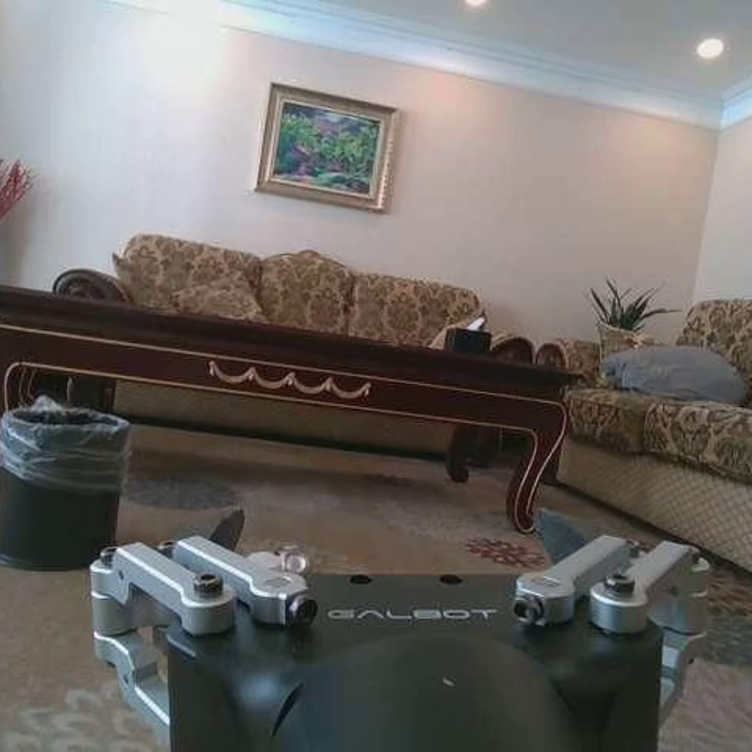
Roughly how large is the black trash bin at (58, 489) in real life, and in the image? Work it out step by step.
Real size ≈ 32.9 cm
Endpoints: (52, 570), (66, 407)
Size in pixels = √((66 - 52)² + (570 - 407)²) = 164 px
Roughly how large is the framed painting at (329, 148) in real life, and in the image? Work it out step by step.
Real size ≈ 78.6 cm
Endpoints: (264, 137), (392, 159)
Size in pixels = √((392 - 264)² + (159 - 137)²) = 130 px
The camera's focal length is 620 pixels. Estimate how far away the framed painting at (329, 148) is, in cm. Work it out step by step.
Distance from the camera = focal length · real size / size in pixels = 620 · 78.6 / 130 = 374.9 cm
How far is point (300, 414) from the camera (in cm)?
282.4
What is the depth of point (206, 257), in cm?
339.3
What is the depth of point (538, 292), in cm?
395.1
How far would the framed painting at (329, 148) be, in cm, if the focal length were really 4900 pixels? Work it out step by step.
Distance from the camera = focal length · real size / size in pixels = 4900 · 78.6 / 130 = 2962.6 cm
